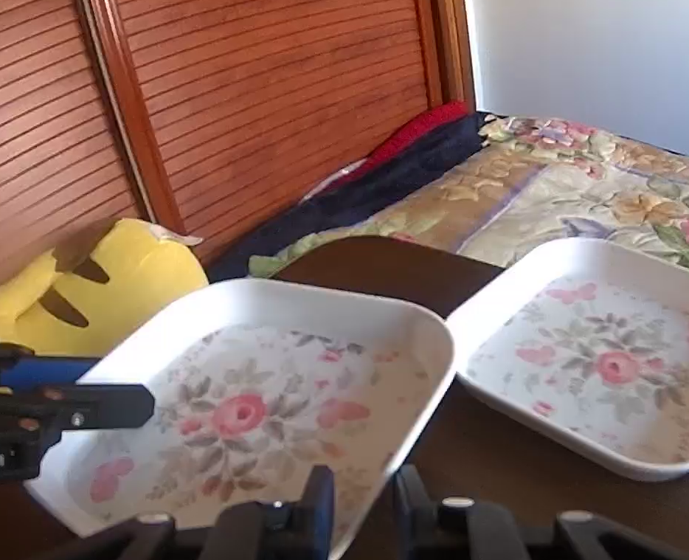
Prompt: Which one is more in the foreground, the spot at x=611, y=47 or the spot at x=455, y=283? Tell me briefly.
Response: I'd say the spot at x=455, y=283.

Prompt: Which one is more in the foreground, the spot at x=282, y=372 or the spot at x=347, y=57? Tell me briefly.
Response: I'd say the spot at x=282, y=372.

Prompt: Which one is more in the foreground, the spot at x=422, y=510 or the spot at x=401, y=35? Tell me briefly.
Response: I'd say the spot at x=422, y=510.

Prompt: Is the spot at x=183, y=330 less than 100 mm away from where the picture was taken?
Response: No

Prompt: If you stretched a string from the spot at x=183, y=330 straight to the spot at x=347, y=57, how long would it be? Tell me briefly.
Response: Roughly 883 mm.

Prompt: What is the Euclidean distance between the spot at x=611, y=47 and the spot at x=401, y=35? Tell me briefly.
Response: That's roughly 1060 mm.

